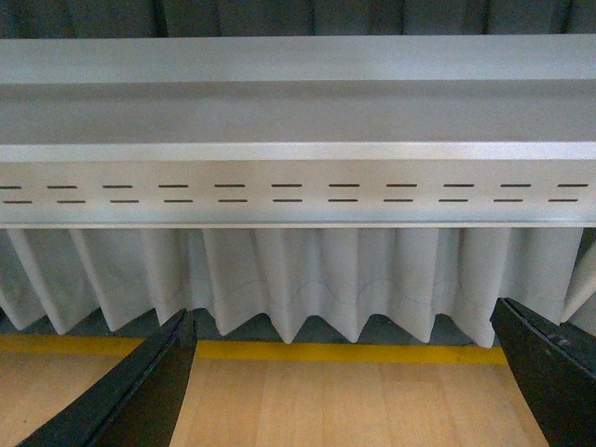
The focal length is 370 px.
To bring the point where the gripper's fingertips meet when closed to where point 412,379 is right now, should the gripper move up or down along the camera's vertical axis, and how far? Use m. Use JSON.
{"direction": "down", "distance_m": 0.278}

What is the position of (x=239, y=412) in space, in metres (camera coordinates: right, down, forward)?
(-0.110, 0.347, 0.694)

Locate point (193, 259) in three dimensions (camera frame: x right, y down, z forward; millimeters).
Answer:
(-229, 68, 809)

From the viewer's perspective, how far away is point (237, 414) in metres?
0.69

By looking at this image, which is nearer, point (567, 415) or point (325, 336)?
point (567, 415)

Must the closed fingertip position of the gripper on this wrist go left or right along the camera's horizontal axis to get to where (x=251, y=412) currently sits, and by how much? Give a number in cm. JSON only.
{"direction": "left", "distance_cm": 9.5}

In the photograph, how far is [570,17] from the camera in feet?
1.87

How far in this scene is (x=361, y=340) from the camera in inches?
31.40

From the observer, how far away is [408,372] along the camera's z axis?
2.427ft

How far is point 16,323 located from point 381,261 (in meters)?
0.80

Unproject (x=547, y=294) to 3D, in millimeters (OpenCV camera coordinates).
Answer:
(490, 132, 724)

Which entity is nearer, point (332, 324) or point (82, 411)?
point (82, 411)

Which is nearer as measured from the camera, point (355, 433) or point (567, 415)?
point (567, 415)

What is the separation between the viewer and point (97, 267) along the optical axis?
761 millimetres

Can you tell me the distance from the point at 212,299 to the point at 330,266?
0.935 ft

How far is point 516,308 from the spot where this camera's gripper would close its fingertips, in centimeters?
4.7

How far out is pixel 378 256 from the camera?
2.479 feet

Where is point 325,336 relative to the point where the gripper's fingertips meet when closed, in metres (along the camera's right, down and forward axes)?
(0.051, 0.213, 0.704)

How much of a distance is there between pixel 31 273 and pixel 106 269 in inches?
5.63

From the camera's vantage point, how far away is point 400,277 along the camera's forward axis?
0.75m

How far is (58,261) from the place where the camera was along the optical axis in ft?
2.58

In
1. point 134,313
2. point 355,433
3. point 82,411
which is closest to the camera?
point 82,411

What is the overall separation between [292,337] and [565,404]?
75.4 centimetres

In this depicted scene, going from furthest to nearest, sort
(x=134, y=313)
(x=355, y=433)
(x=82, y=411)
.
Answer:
(x=134, y=313) > (x=355, y=433) > (x=82, y=411)

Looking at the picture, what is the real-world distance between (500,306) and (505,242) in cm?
66.5

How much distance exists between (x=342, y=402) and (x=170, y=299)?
40.7cm

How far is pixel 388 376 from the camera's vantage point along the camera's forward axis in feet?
2.41
